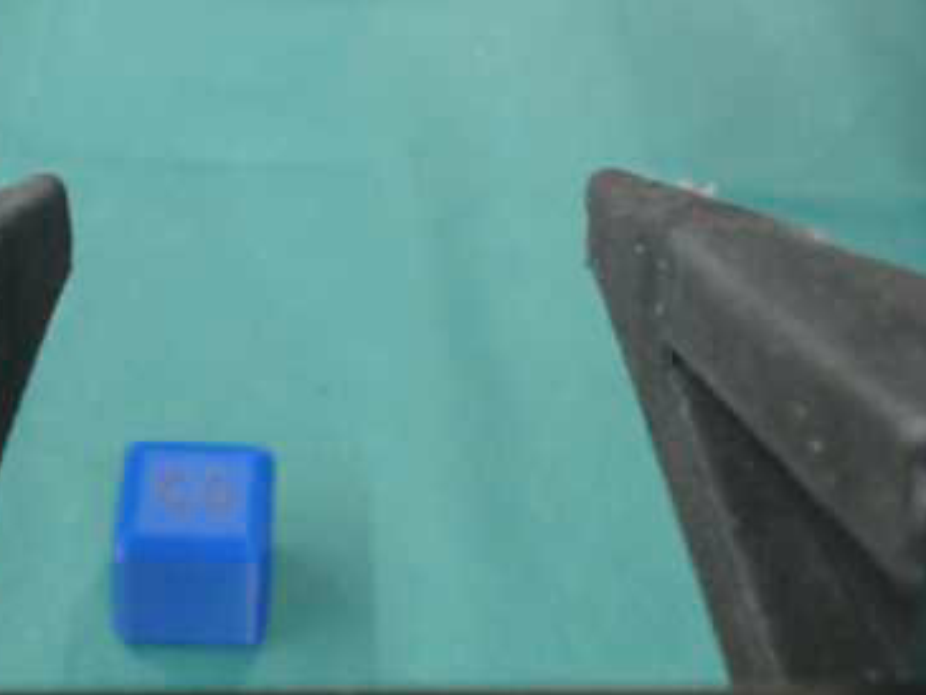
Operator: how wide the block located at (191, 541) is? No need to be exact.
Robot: 4 centimetres
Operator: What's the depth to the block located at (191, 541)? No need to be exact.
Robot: 41 centimetres
